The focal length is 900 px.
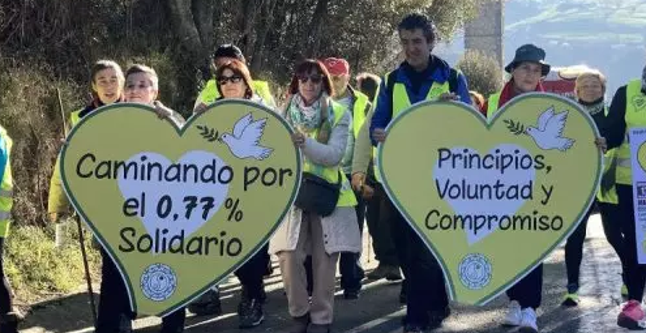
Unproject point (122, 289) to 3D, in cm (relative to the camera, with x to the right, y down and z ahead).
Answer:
(-125, 76, 562)

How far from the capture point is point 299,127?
5.94m

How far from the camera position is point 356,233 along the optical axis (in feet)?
19.7

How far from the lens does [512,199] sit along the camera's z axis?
5.72 metres

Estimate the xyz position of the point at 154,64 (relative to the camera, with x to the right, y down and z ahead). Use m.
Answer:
(-2.06, -1.25, 11.08)

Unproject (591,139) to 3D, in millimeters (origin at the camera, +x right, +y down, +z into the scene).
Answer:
(1691, -172, 5694)

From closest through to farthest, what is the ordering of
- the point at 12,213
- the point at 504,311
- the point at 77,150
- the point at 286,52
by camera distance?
the point at 77,150
the point at 504,311
the point at 12,213
the point at 286,52

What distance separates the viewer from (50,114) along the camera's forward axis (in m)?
9.02

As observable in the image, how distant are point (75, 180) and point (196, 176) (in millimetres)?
739

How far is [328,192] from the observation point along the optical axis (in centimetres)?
587

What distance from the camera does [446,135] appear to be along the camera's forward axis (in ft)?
18.6

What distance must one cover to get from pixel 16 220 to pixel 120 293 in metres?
3.02

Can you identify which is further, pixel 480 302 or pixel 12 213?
pixel 12 213

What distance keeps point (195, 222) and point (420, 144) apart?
149 cm

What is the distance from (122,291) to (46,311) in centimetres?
157

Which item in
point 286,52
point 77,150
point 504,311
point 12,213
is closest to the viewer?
point 77,150

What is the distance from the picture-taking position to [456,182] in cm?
571

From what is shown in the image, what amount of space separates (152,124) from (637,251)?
10.5ft

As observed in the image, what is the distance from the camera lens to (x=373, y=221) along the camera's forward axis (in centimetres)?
828

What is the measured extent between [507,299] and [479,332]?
3.92 feet

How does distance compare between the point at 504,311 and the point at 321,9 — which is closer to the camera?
the point at 504,311

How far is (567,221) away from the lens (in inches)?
226

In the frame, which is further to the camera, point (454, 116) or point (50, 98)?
point (50, 98)
